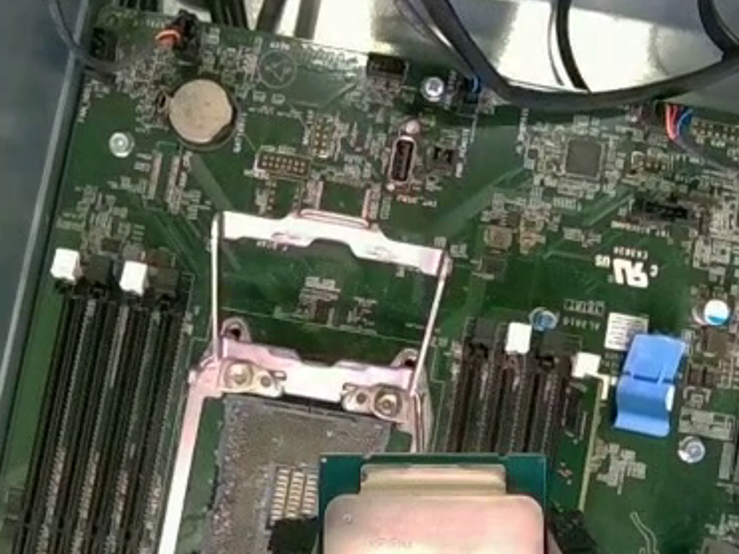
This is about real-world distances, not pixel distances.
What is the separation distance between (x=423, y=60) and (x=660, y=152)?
3.25 inches

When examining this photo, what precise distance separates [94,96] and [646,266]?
0.185m

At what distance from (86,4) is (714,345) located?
225mm

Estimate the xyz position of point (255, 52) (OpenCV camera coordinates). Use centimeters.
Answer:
(-3.6, -7.2, 25.2)

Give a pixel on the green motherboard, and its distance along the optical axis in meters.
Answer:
(650, 244), 0.252 meters

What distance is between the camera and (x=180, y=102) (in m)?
0.246

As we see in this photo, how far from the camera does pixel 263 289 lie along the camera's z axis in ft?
0.819

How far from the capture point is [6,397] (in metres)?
0.245

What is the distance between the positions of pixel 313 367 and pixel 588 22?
14.9cm

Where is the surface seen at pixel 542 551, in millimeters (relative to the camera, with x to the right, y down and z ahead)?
(33, 52, 153)

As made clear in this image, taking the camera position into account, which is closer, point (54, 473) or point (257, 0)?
point (54, 473)

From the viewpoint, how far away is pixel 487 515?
0.508ft

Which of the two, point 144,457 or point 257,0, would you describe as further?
point 257,0

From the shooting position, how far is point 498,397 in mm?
245

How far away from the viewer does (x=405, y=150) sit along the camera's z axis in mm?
246

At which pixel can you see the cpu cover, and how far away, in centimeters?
(291,230), 25.0 centimeters

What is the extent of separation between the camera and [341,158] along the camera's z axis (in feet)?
0.825

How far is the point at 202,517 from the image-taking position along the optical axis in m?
0.247
